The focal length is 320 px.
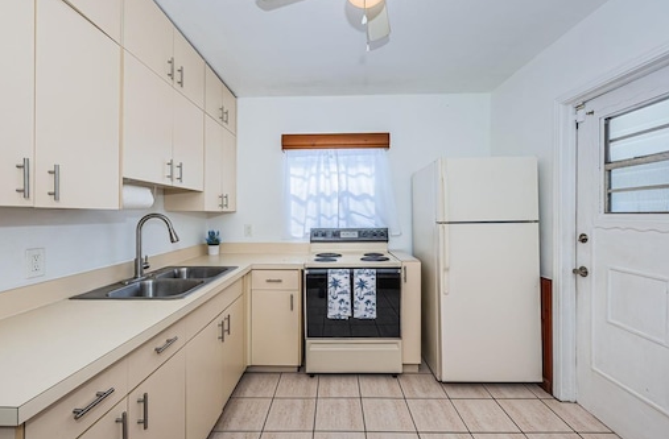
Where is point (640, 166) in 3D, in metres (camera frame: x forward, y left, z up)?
(1.68, -1.62, 0.28)

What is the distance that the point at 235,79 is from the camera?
2.66 m

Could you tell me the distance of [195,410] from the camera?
153 centimetres

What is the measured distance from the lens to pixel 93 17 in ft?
4.08

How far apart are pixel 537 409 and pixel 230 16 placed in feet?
10.1

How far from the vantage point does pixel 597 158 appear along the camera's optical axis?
1936 mm

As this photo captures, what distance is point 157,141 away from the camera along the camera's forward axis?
1720mm

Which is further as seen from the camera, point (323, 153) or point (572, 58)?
point (323, 153)

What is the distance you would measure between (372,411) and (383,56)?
95.6 inches

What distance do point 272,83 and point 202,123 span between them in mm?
772

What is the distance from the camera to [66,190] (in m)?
1.14

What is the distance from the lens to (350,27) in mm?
1913

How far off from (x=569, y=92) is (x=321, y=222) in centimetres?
210

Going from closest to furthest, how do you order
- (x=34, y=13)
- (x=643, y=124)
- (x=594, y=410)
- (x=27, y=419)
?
(x=27, y=419) → (x=34, y=13) → (x=643, y=124) → (x=594, y=410)

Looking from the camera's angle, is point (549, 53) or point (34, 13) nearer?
point (34, 13)

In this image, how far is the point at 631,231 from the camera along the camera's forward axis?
1721 mm

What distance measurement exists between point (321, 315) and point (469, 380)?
3.79ft

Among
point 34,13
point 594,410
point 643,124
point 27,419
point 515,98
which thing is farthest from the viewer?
point 515,98

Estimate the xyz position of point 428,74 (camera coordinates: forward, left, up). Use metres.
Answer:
(2.60, -0.77, 1.21)

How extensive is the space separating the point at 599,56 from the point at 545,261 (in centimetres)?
131

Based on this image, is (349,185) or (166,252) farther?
(349,185)

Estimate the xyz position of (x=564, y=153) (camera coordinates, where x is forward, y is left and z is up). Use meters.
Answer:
(2.09, -1.52, 0.44)

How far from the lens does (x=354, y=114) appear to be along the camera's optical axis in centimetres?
306
